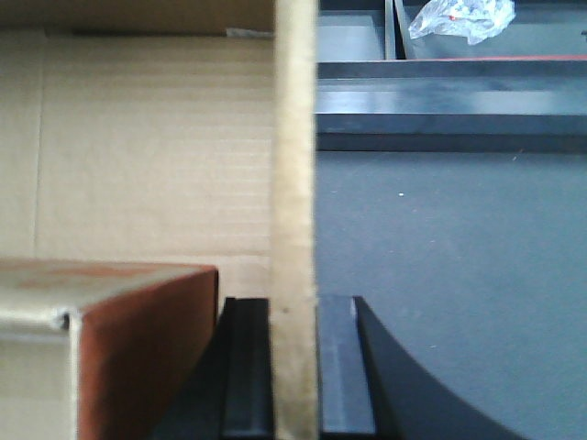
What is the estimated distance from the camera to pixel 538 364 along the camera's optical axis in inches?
19.48

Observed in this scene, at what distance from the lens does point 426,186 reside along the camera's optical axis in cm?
73.3

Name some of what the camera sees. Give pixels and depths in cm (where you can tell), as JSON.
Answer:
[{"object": "crumpled plastic bag", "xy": [459, 18]}, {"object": "smaller red-brown box", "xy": [138, 348], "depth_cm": 11.8}]

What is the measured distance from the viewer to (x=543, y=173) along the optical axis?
2.411 ft

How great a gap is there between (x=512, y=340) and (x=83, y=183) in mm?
479

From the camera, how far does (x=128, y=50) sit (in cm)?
27.0

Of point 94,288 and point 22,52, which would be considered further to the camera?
point 22,52

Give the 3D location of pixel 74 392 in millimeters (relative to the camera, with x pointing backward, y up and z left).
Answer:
(-93, -38, 43)

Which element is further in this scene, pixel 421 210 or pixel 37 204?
pixel 421 210

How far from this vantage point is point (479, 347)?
0.514 meters

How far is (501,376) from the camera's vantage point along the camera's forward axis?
1.599 ft

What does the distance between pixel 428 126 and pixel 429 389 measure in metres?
0.694

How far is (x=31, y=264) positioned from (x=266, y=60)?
0.524 ft

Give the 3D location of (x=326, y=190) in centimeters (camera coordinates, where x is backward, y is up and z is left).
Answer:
(-74.4, 2.6, -6.1)

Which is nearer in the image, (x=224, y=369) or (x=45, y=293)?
(x=224, y=369)

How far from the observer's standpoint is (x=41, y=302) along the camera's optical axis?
98 mm

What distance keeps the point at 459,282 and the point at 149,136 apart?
18.12 inches

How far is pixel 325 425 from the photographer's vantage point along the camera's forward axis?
2.71 inches
